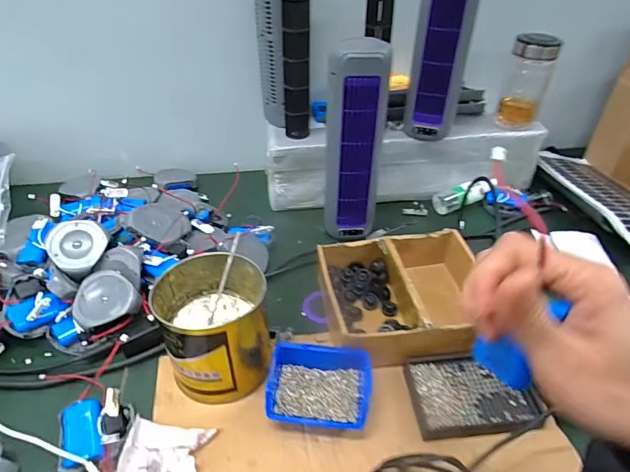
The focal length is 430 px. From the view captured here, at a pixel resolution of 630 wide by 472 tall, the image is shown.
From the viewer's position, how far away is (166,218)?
0.647 m

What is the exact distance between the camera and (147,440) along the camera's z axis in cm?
44.9

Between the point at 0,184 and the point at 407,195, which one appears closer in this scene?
the point at 0,184

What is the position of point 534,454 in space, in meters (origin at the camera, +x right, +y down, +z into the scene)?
(0.231, 0.231, 0.453)

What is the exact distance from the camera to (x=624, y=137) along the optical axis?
0.836m

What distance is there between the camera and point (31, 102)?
3.991 feet

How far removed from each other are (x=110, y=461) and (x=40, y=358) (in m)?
0.182

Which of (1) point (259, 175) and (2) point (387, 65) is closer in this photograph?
(2) point (387, 65)

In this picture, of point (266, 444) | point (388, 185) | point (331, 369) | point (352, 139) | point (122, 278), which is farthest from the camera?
point (388, 185)

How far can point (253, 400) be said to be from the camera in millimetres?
490

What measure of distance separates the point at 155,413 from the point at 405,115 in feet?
1.933

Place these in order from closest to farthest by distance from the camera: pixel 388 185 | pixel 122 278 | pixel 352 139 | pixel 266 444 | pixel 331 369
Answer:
pixel 266 444 < pixel 331 369 < pixel 122 278 < pixel 352 139 < pixel 388 185

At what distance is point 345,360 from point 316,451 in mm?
98

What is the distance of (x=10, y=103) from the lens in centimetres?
118.5

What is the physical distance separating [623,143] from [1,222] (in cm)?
109.5

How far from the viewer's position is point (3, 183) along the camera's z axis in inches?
25.42

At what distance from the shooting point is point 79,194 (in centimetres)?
77.9

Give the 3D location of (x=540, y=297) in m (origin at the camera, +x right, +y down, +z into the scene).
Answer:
(0.103, 0.028, 0.195)

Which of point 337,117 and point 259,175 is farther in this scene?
point 259,175

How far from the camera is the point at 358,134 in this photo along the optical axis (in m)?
0.605

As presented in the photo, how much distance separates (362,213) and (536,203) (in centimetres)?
34.9

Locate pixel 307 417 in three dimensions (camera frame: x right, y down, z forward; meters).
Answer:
(-0.008, 0.196, 0.464)

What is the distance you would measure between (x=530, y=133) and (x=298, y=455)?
67.2 cm
